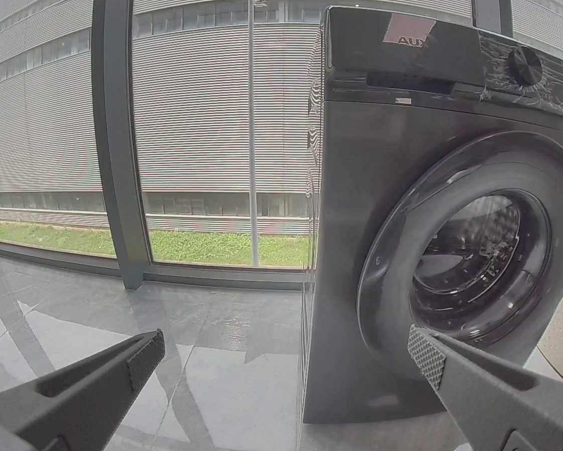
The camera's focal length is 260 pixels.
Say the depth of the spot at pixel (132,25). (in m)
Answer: Around 0.783 m.
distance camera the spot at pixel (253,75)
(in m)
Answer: Around 0.857 m.
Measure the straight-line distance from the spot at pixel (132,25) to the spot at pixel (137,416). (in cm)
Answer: Around 134.4 cm.
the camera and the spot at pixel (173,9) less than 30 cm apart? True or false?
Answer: False.
